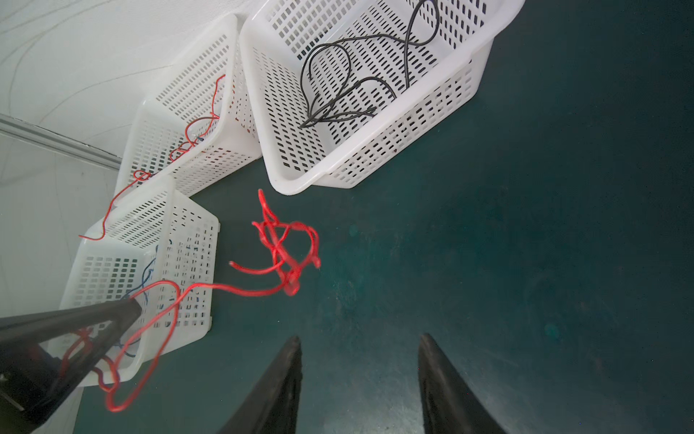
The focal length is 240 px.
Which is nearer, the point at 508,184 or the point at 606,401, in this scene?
the point at 606,401

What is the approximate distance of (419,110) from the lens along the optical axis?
0.238 m

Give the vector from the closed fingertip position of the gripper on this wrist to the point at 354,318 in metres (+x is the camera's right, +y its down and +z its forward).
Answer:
(-0.005, 0.066, 0.183)

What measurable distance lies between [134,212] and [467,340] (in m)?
0.572

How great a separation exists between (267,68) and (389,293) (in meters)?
0.357

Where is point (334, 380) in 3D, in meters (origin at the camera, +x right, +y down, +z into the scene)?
(-0.027, 0.178, 0.270)

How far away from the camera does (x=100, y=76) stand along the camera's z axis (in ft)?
1.684

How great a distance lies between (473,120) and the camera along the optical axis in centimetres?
27.1

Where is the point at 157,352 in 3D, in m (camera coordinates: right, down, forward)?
(-0.260, 0.171, 0.312)

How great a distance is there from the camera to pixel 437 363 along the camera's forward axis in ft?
0.262

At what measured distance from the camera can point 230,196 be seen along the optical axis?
46.6cm

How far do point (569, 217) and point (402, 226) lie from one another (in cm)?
14.8

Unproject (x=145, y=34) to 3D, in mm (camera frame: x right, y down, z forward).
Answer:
(-399, -304, 453)

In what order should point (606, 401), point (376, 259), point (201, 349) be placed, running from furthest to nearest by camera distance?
point (201, 349)
point (376, 259)
point (606, 401)

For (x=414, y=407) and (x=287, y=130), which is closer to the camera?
(x=414, y=407)

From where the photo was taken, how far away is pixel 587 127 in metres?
0.217

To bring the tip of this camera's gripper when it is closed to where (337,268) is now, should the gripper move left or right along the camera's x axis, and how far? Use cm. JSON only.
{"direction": "left", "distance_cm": 2.6}

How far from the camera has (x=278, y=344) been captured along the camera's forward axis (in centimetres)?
32.1

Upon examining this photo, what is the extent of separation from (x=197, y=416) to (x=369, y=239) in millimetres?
362

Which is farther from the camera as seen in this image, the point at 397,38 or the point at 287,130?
the point at 397,38

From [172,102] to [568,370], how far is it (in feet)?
2.574

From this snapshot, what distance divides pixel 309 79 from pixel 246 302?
364 mm

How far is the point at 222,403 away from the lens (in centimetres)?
34.1

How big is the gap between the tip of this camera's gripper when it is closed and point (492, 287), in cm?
17.5

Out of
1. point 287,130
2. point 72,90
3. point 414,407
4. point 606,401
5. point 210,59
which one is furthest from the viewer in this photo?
point 72,90

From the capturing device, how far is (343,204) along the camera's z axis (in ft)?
1.080

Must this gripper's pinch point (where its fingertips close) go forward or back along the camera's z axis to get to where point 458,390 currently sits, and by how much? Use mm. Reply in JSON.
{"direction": "back", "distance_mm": 24}
